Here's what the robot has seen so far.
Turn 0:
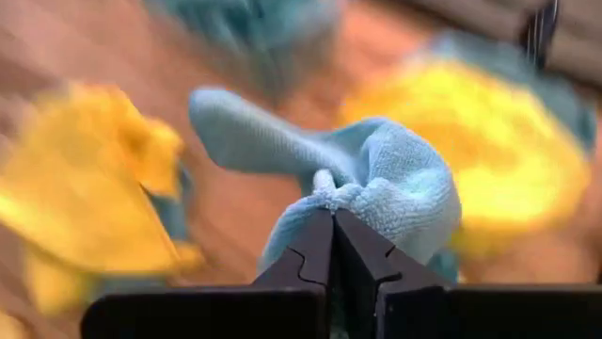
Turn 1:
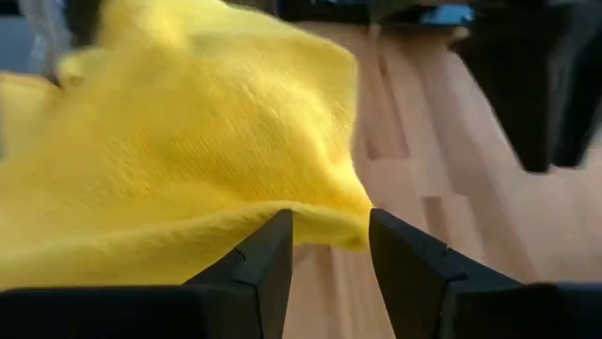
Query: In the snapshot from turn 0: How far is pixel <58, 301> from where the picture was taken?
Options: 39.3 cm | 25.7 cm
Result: 25.7 cm
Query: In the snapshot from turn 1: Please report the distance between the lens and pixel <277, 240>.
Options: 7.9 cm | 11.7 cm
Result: 7.9 cm
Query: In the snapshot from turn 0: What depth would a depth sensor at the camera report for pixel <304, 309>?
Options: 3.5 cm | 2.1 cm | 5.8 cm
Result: 3.5 cm
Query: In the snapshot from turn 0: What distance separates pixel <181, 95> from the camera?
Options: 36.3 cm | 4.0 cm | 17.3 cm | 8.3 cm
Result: 36.3 cm
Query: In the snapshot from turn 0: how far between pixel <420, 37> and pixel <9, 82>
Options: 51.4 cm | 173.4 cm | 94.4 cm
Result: 51.4 cm
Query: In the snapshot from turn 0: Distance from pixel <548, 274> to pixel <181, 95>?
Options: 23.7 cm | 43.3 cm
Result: 43.3 cm
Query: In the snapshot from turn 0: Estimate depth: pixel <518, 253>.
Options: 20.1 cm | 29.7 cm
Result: 29.7 cm
